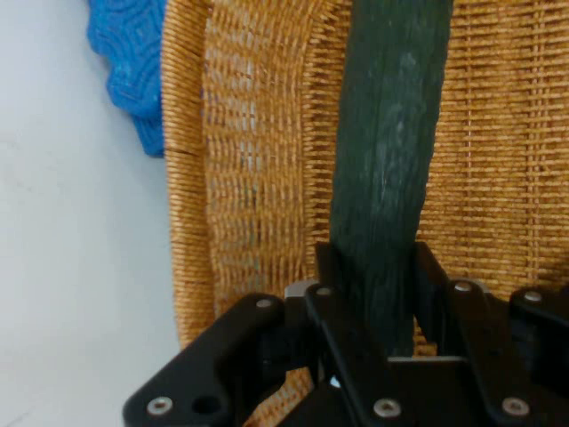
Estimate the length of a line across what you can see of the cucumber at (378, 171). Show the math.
Actual size ≈ 3.1 cm
Opposite edges: (335, 167), (427, 177)
Size in the image = √((427 - 335)² + (177 - 167)²) = 93 px
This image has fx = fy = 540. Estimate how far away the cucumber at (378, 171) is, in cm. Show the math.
Distance = focal length · actual size / size in the image = 540 · 3.1 / 93 = 18.0 cm
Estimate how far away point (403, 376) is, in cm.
11.4
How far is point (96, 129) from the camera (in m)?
0.457
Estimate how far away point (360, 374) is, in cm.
10.4
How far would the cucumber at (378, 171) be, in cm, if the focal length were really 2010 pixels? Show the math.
Distance = focal length · actual size / size in the image = 2010 · 3.1 / 93 = 67.0 cm
